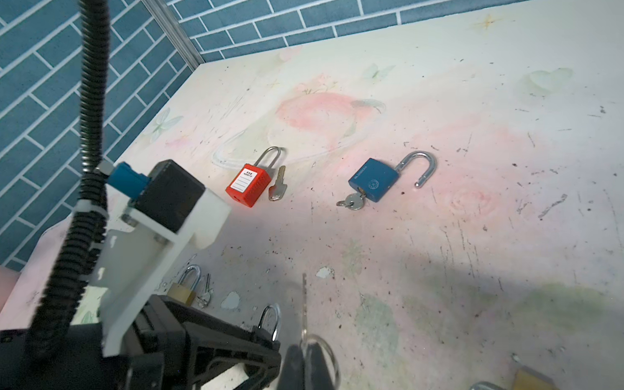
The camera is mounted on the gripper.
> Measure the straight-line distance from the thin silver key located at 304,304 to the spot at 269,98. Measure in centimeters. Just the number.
35.6
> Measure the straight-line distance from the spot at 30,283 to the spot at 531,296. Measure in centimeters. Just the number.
59.8
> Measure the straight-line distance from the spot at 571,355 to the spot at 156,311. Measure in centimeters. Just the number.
24.6
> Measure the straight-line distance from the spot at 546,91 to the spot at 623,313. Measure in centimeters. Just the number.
20.2
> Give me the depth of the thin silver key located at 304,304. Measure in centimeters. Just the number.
25.3
